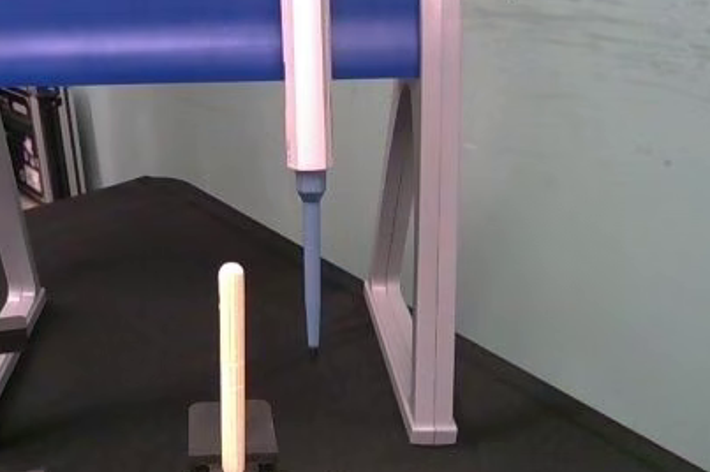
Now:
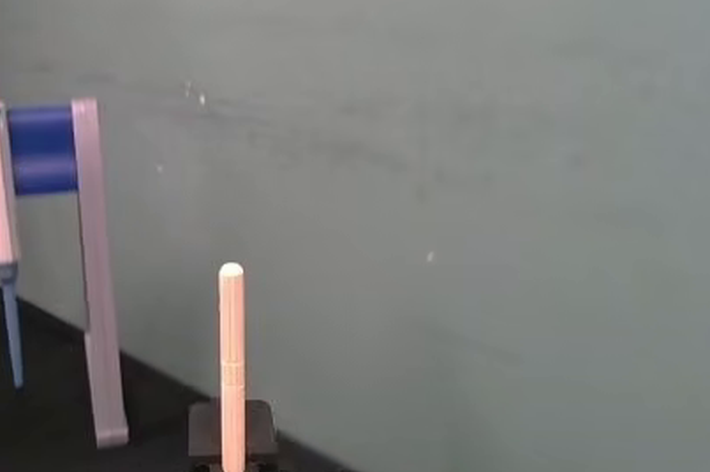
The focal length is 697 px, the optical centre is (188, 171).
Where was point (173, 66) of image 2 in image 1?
out of view
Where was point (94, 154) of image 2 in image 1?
[449, 16]
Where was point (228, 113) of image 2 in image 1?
[556, 8]
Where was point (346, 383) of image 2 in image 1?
[699, 386]
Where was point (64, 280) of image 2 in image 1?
[291, 215]
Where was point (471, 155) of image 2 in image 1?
out of view
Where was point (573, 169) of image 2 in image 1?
out of view
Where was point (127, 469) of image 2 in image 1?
out of view
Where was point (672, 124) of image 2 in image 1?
out of view
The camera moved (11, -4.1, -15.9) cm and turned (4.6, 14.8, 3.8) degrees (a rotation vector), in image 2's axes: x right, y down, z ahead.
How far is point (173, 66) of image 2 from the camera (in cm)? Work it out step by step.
In image 1: out of view, so can't triangulate
Depth by eye ~ 92.8 cm
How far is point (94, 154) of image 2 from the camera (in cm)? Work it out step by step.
In image 1: (449, 16)
Lens distortion: small
Corrected for the turn = (449, 16) rotated by (-4.6, -14.8, -3.8) degrees = (248, 71)
Disparity in x = 248 - 94 = 154 px
Pixels from centre = 248 - 188 = 60 px
Depth = (focal length * move right - pixels from centre * move ahead) / disparity = (697 * 11 - 60 * (-15.9)) / 154 = (7667 - (-954)) / 154 = 8621 / 154 = 56.0 cm
